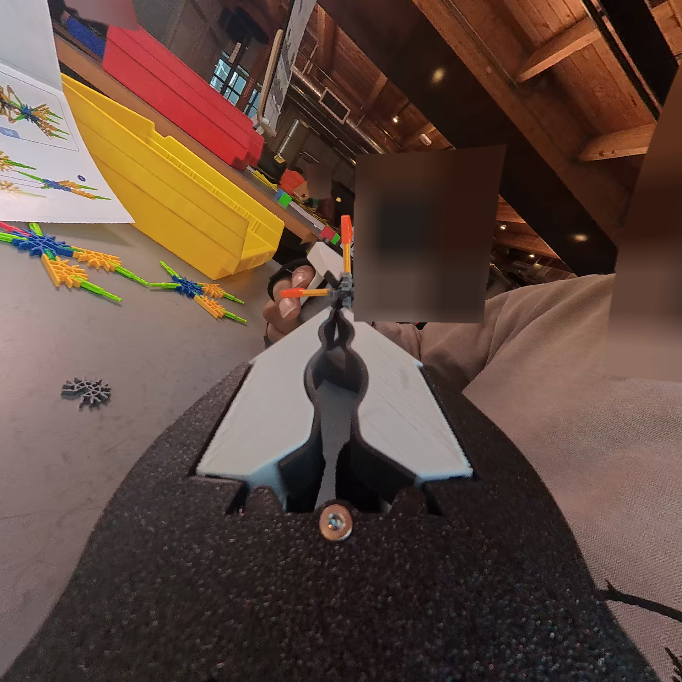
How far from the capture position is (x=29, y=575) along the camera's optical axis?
0.359 ft

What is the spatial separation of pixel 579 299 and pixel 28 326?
475 millimetres

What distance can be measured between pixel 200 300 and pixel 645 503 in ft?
1.350

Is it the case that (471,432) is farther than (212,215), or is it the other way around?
(212,215)

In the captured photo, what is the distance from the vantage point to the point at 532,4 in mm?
2618

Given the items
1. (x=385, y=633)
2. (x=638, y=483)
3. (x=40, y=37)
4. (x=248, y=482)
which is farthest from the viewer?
(x=40, y=37)

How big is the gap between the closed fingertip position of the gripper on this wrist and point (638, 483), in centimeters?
21.9

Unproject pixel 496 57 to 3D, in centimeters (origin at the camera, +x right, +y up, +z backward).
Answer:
(164.7, 300.8, -303.9)

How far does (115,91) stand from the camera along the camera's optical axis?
1.782 feet

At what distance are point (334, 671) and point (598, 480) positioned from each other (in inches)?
9.59

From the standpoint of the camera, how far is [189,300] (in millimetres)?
330

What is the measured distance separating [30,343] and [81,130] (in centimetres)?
31.5

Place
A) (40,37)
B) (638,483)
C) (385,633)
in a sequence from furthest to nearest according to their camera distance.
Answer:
1. (40,37)
2. (638,483)
3. (385,633)

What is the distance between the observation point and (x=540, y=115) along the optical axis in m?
3.298

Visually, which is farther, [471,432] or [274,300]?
[274,300]

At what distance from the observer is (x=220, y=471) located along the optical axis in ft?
0.211

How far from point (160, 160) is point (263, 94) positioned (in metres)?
0.756

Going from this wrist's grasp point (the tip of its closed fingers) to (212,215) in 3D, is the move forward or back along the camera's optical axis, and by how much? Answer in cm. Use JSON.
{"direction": "forward", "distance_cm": 21.3}

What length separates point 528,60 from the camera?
301.5cm

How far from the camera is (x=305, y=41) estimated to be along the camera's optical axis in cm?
497.4

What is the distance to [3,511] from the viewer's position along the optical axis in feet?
0.387

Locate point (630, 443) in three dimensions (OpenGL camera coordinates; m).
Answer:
(0.200, -0.071, -0.198)

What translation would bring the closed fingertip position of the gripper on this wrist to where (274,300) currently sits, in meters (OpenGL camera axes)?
(-0.061, 0.023, -0.110)

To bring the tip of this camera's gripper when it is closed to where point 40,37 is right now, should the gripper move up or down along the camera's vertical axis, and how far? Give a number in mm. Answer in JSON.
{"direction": "up", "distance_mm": 283}

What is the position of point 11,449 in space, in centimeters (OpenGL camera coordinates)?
(-15.4, -5.1, -13.4)

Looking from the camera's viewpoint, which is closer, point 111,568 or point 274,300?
point 111,568

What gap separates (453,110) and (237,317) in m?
4.230
